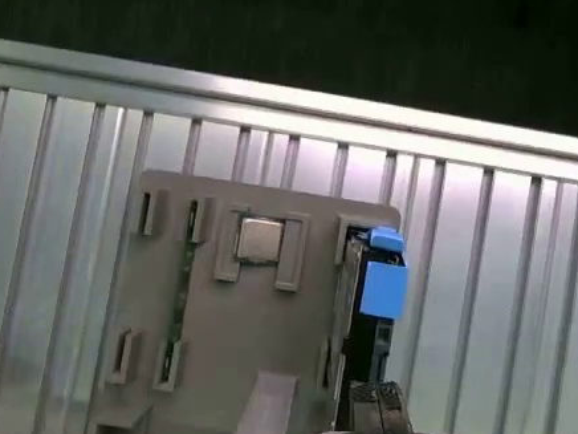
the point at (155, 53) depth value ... 116.5 cm.
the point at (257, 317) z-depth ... 31.9 cm.
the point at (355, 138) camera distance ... 32.8 cm.
